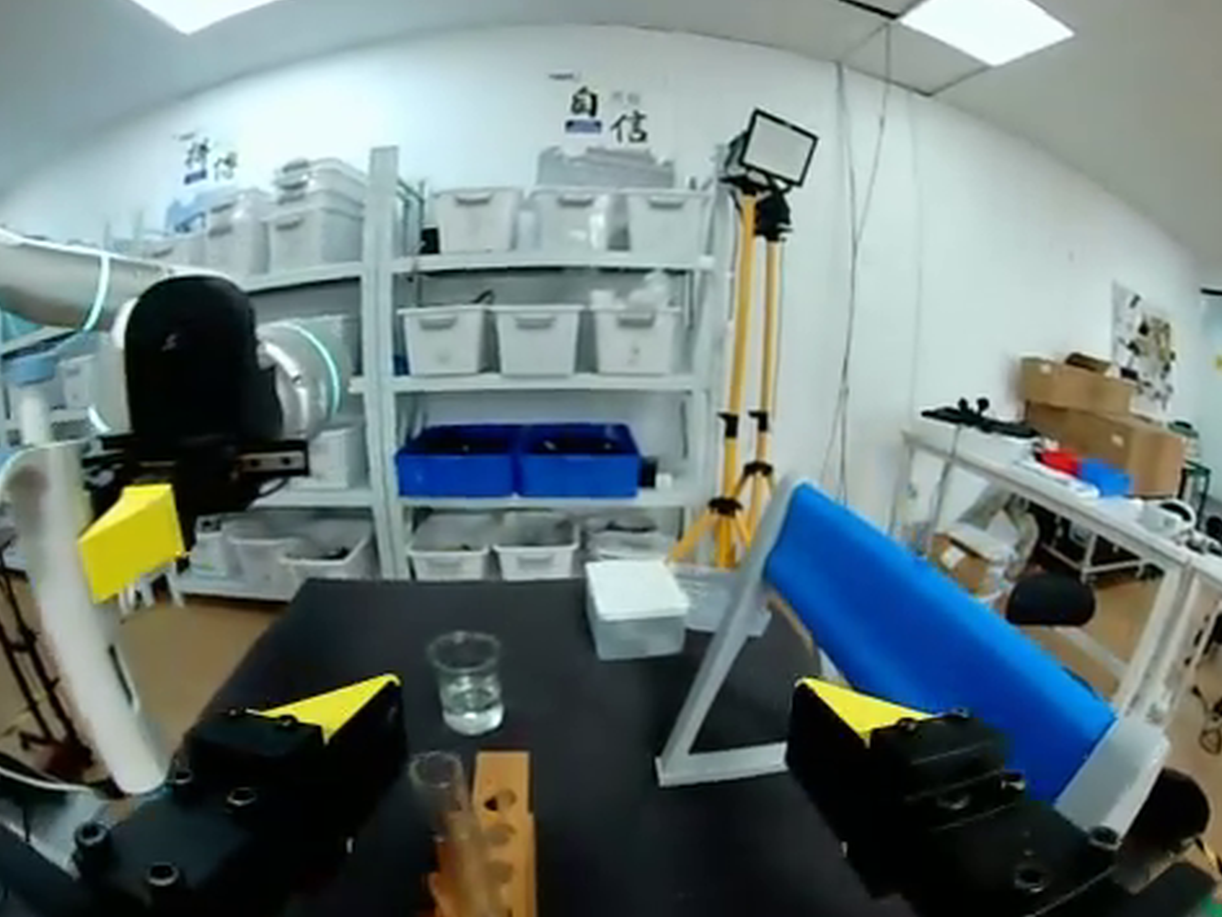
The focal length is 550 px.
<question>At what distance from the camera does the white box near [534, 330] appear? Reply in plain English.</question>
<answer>The depth of the white box near [534, 330] is 1.689m.</answer>
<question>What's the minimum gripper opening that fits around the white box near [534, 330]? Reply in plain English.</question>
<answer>The real-world width of the white box near [534, 330] is close to 0.252m.</answer>
